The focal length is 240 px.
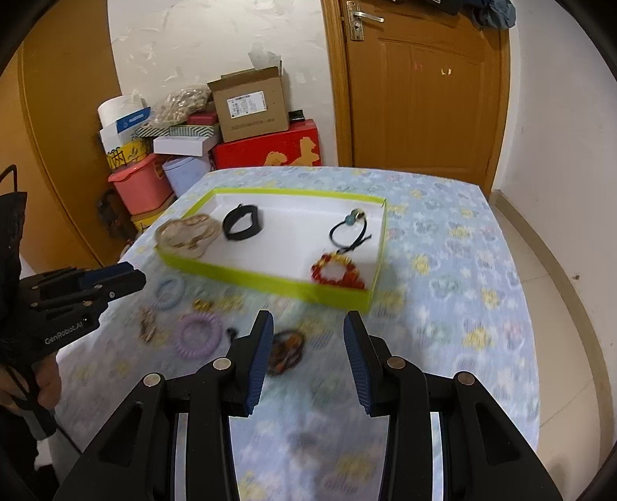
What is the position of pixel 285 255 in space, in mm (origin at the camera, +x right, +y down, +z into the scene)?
(-27, 5, 279)

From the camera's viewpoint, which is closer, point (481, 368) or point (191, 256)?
point (481, 368)

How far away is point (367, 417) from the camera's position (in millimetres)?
143

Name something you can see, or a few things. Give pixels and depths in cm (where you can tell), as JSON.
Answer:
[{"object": "purple coil ring", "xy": [200, 333]}, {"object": "pale blue ring", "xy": [168, 292]}, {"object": "green-rimmed tray", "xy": [270, 282], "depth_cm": 22.3}, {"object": "counter", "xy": [444, 245], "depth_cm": 26.1}]

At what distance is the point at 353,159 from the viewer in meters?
1.004

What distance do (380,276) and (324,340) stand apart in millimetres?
91

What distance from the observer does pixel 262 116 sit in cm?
73.6

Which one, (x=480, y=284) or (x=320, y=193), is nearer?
(x=480, y=284)

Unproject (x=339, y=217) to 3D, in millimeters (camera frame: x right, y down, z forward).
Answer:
(42, -44, 320)

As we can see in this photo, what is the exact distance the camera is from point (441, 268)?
23.8cm

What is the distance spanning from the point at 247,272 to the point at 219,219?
17.2 cm

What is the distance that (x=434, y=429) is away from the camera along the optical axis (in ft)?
0.406

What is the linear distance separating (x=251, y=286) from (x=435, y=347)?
18.9 cm

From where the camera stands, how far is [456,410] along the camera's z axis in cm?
5.1

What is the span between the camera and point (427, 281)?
22.8 cm

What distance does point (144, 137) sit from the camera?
675mm

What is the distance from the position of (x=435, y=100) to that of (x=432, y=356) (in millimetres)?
1059

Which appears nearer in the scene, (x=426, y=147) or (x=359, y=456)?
(x=359, y=456)
